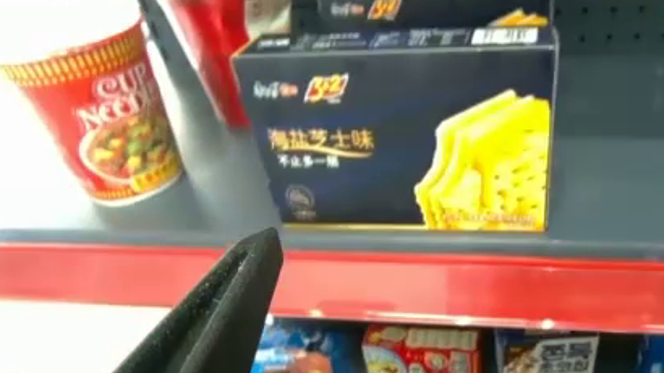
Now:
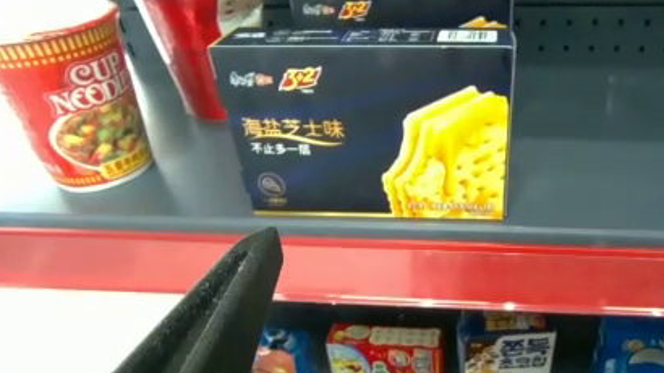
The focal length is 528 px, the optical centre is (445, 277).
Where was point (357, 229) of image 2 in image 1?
[388, 243]
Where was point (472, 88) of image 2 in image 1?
[510, 92]
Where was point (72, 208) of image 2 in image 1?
[106, 223]
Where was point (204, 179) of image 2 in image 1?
[234, 190]
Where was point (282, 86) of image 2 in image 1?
[308, 96]
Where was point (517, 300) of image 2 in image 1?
[556, 318]
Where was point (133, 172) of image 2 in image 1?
[164, 184]
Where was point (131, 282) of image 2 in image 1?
[163, 298]
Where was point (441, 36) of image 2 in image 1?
[476, 37]
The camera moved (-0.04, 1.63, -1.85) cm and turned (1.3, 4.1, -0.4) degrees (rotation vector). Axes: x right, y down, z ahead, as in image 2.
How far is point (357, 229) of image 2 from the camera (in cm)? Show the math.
Match in image 1: (388, 243)
Lens distortion: small
With the camera's turn undone = (388, 243) rotated by (-1.3, -4.1, 0.4) degrees = (350, 254)
Shift in y = 254 - 229 = 25 px
Pixels from centre = 254 - 277 = -23 px
Depth = (focal length * move down - pixels from centre * move ahead) / shift = (528 * 1.63 - (-23) * (-1.85)) / 25 = (860.64 - 42.55) / 25 = 818.09 / 25 = 32.7 cm
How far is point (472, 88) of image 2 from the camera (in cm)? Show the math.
Match in image 1: (510, 92)
Lens distortion: small
With the camera's turn undone = (510, 92) rotated by (-1.3, -4.1, 0.4) degrees = (473, 107)
Shift in y = 107 - 88 = 19 px
Pixels from centre = 107 - 277 = -170 px
Depth = (focal length * move down - pixels from centre * move ahead) / shift = (528 * 1.63 - (-170) * (-1.85)) / 19 = (860.64 - 314.5) / 19 = 546.14 / 19 = 28.7 cm
